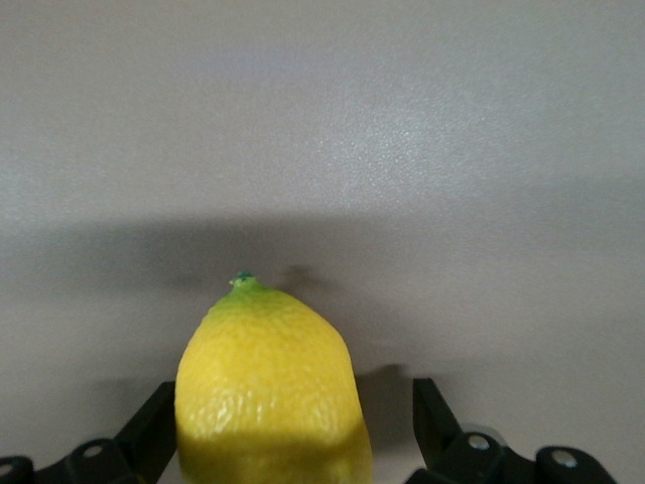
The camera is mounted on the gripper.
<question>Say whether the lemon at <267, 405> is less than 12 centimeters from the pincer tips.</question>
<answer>Yes</answer>
